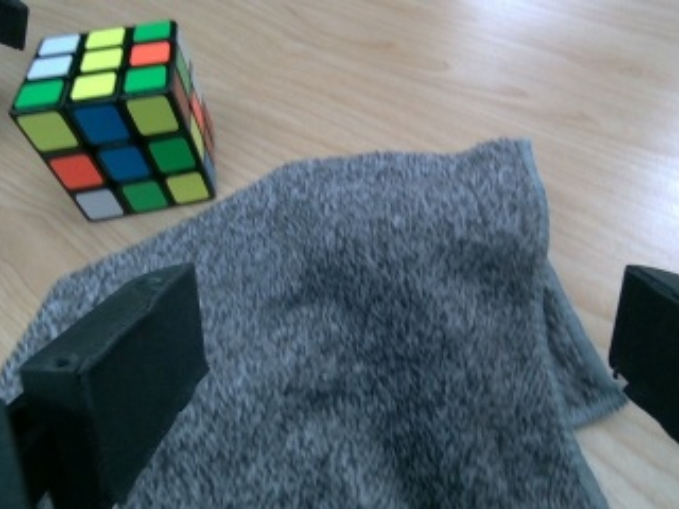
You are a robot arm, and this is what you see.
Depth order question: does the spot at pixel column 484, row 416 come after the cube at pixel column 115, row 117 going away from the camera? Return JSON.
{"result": false}
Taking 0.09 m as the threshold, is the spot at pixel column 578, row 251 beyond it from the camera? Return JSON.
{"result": true}
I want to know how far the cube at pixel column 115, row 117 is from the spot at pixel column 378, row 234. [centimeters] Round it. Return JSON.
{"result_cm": 11}
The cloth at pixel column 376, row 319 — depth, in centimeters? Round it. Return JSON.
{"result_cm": 14}
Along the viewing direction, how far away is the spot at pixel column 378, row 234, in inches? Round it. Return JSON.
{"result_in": 6}
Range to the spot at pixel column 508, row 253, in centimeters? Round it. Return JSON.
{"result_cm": 14}
